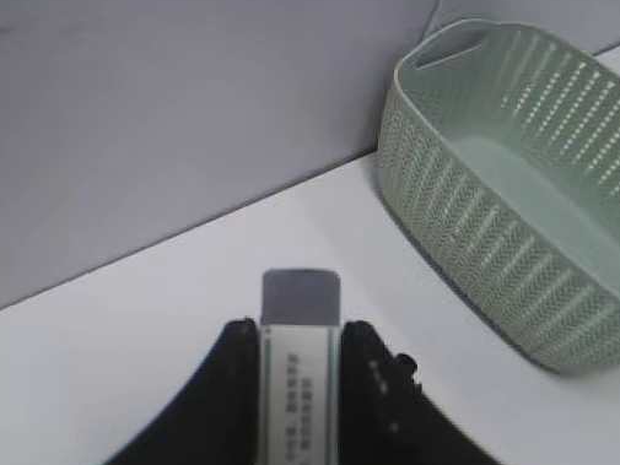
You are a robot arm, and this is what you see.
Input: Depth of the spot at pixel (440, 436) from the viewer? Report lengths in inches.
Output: Around 3.2 in.
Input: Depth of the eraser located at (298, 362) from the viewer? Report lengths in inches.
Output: Around 4.1 in.
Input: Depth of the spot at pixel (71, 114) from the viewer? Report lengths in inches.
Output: Around 9.9 in.
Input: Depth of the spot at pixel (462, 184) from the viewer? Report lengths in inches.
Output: Around 12.5 in.
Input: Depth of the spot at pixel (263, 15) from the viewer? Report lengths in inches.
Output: Around 10.9 in.
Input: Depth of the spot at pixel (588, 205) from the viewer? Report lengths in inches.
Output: Around 17.1 in.
